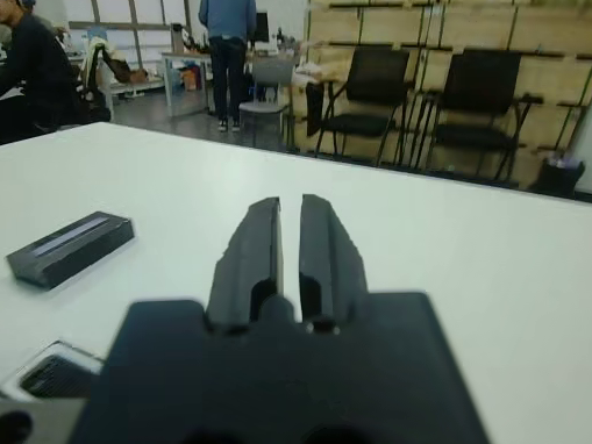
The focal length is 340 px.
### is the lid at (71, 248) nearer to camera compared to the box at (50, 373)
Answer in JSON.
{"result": false}

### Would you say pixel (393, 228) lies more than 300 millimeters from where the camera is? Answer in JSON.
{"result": true}

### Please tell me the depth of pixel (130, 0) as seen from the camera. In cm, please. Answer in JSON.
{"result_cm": 454.9}

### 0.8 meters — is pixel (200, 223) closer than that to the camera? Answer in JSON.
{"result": true}

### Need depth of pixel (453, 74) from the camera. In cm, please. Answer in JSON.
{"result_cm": 232.2}

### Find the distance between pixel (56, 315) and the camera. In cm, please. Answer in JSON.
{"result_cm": 30.2}

